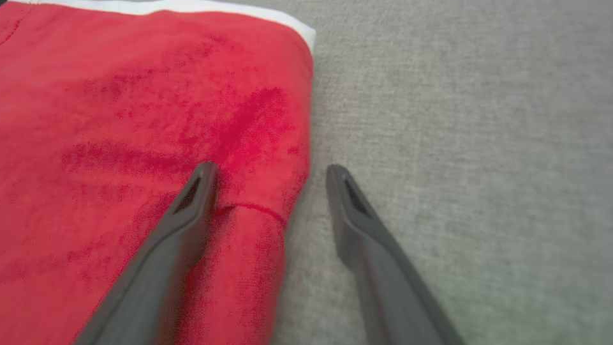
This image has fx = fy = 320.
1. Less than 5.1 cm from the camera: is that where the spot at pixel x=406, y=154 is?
No
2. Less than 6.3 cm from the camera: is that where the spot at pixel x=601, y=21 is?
No
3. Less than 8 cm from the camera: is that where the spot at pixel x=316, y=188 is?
No
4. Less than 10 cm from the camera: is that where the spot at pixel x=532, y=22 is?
No
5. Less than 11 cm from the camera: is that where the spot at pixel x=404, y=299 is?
Yes
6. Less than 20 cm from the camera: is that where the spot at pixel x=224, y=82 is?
Yes
